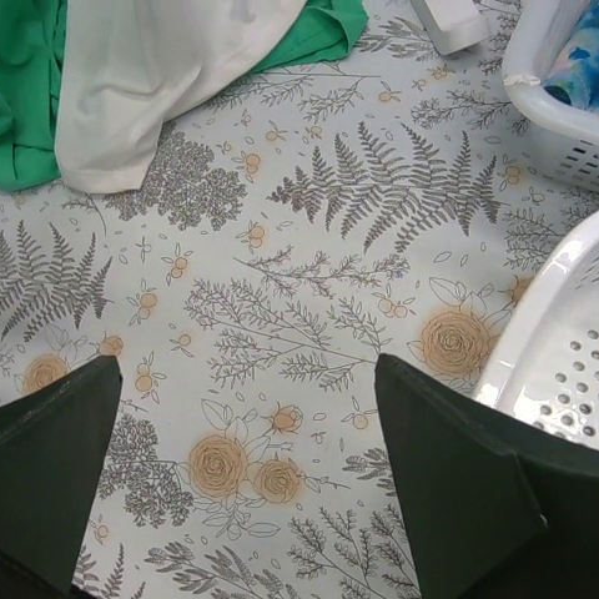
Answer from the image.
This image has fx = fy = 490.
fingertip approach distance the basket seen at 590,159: 15 centimetres
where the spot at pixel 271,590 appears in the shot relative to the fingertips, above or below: below
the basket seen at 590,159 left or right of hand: right
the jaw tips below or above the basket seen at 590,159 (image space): below
